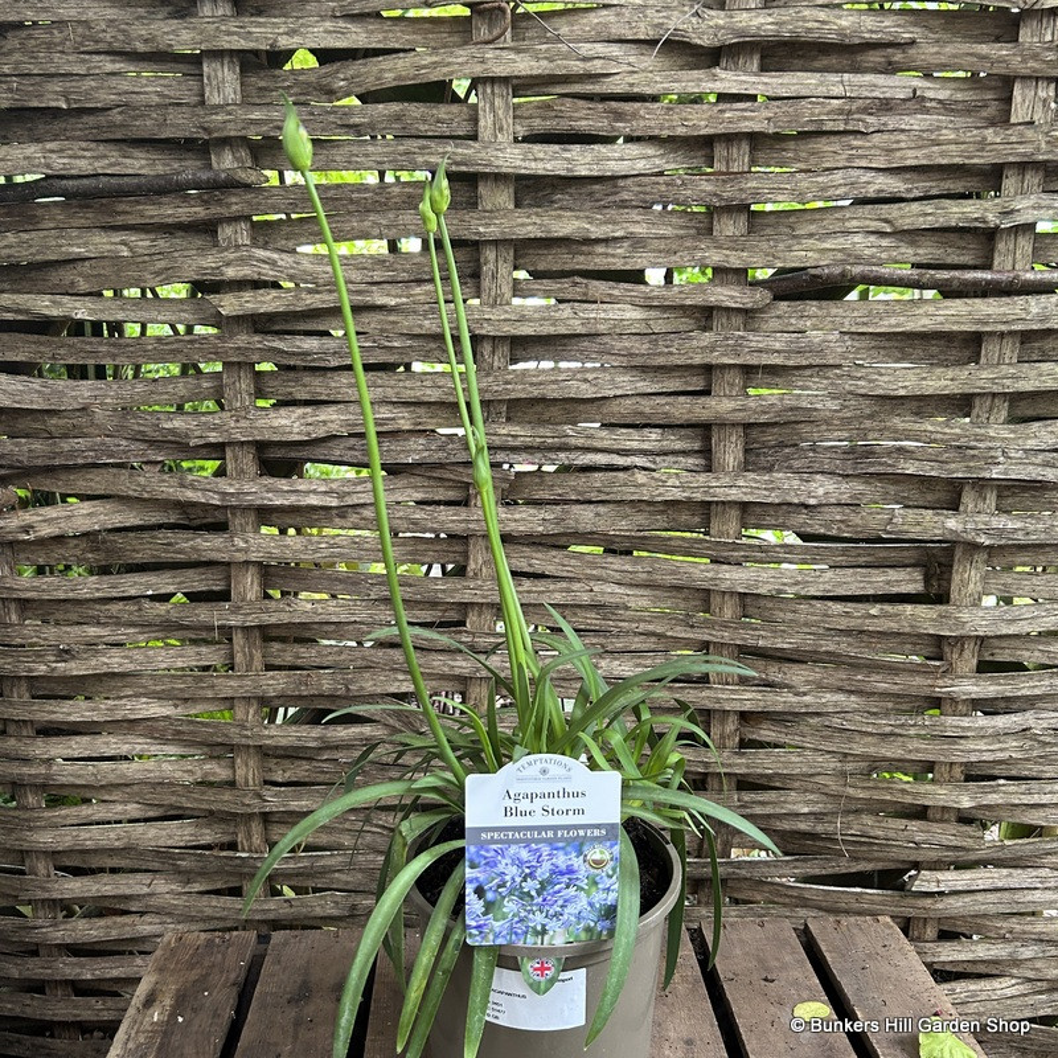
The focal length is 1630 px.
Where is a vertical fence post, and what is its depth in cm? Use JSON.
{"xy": [493, 287], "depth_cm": 138.1}
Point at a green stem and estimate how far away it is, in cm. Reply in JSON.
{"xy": [380, 487], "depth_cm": 105.3}
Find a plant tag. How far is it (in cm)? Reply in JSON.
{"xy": [542, 853], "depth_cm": 108.1}
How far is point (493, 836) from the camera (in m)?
1.077
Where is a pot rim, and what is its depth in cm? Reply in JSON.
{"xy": [589, 946], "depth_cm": 108.4}
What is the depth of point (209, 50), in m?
1.339
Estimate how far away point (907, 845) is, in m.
1.485
